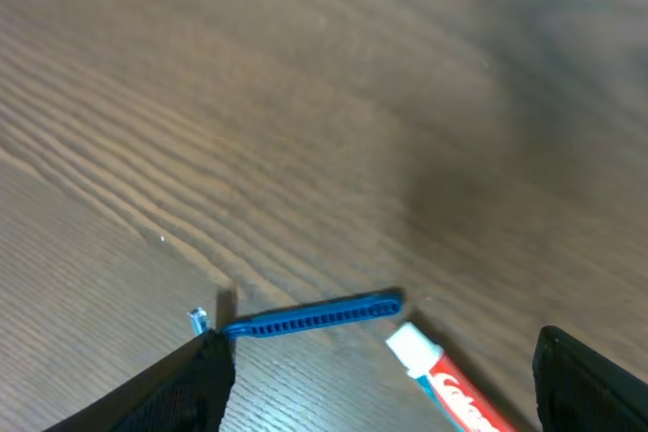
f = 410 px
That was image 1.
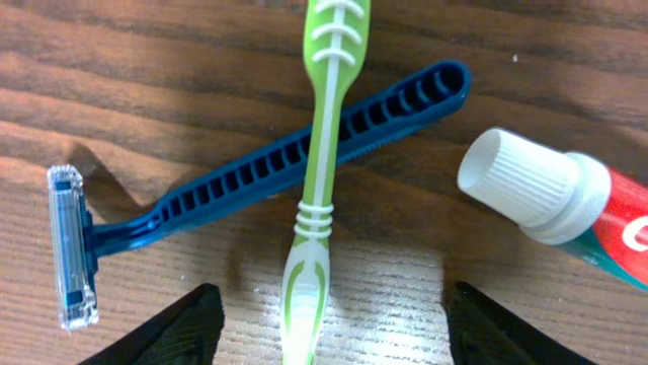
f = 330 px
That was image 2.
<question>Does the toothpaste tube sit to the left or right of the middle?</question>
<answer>right</answer>
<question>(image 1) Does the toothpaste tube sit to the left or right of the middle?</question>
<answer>right</answer>
